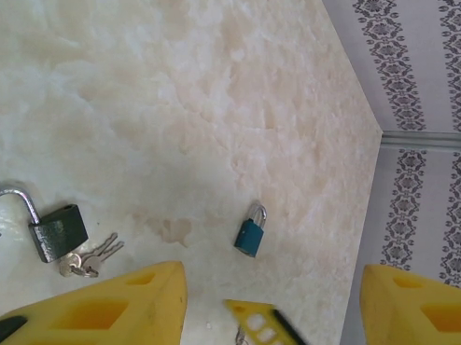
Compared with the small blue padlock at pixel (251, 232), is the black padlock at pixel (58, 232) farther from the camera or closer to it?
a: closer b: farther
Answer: a
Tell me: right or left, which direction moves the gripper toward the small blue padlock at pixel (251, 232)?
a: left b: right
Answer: a
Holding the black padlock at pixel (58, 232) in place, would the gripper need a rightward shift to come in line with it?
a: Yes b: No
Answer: b
